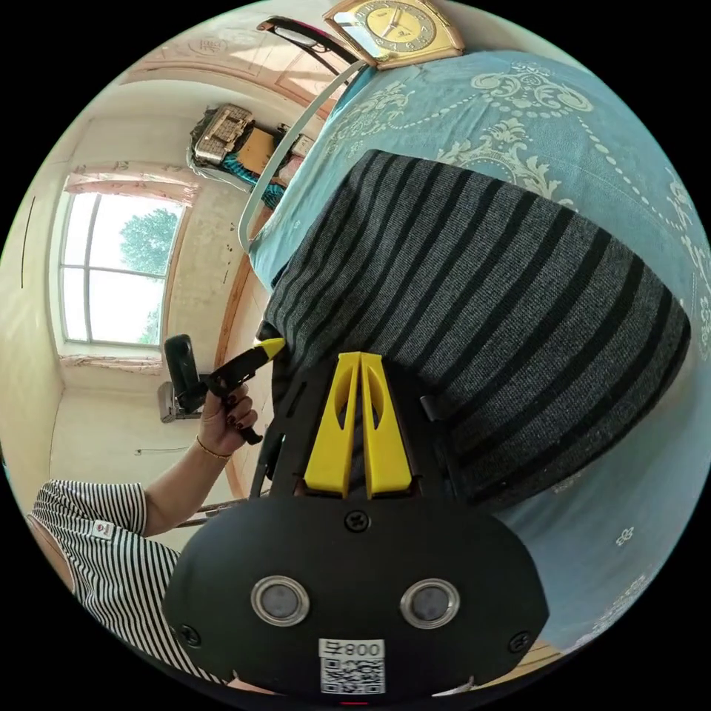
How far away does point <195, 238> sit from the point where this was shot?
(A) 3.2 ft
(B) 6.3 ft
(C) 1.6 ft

(B) 6.3 ft

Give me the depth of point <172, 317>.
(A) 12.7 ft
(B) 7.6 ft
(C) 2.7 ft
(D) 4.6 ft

(B) 7.6 ft

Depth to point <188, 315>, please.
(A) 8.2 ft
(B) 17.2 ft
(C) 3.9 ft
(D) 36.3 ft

(A) 8.2 ft

